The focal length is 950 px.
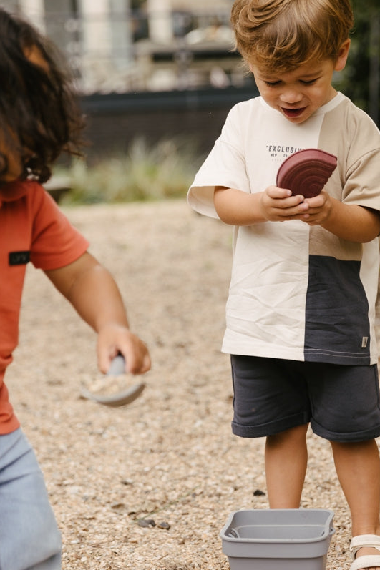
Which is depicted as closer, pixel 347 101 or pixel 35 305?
pixel 347 101

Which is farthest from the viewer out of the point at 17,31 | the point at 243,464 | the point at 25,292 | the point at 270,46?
the point at 25,292

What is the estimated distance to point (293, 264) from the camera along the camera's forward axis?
241 centimetres

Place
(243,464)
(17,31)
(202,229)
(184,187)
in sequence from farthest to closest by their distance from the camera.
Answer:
(184,187) > (202,229) > (243,464) > (17,31)

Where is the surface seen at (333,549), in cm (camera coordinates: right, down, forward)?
(42, 78, 276)

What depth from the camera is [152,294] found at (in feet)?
23.5

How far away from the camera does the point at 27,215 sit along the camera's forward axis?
1.96 metres

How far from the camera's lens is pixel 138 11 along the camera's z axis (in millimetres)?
18119

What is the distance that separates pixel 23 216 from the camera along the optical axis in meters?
1.96

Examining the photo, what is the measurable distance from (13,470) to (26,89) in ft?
2.47

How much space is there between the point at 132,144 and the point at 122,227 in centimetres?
390

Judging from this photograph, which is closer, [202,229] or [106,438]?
[106,438]

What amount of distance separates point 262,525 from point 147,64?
44.5ft

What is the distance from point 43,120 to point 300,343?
913 millimetres

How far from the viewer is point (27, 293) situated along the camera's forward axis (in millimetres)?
7735

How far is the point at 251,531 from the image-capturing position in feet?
7.98

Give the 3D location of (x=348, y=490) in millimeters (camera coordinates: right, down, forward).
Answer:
(437, 564, 2584)

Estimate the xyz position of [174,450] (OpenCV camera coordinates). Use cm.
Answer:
(-6, 67, 383)

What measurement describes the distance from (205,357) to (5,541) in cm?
344

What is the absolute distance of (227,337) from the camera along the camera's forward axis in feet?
8.15

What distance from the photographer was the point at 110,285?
81.5 inches

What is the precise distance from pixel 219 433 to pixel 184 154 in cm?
1013

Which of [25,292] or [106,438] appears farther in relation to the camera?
[25,292]
